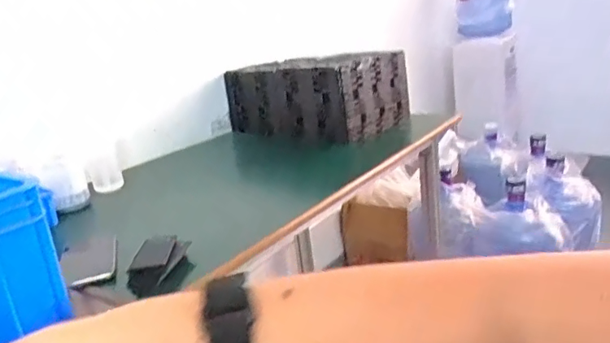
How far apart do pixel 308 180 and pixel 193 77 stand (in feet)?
1.309

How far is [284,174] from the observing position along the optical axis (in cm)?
138.5

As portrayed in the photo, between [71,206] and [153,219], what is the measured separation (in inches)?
14.53

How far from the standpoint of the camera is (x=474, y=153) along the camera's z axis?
199.9cm

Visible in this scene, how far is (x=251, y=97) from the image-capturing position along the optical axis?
134.2 cm

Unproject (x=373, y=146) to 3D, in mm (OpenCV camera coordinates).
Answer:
(174, -63, 1310)

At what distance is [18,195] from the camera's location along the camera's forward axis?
592 millimetres

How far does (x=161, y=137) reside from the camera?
1.316 m

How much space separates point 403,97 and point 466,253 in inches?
24.22

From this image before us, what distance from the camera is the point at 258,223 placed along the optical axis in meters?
1.456

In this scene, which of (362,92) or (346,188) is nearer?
(346,188)

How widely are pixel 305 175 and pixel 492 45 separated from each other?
112.9 cm

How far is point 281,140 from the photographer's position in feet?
4.371

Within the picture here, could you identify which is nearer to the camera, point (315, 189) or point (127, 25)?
point (127, 25)

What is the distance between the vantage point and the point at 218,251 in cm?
143.6

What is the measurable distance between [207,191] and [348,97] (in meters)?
0.467

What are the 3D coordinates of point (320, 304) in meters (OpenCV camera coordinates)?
(0.008, 0.065, 0.251)

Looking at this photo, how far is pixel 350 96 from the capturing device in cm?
117.1

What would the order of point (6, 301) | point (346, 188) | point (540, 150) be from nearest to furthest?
point (6, 301) → point (346, 188) → point (540, 150)

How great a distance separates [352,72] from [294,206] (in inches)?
17.69

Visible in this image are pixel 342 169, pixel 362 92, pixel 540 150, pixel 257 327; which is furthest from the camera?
pixel 540 150

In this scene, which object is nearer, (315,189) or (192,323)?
(192,323)

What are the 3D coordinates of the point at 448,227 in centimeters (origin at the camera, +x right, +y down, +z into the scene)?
(44.3, 17.2, 159.2)
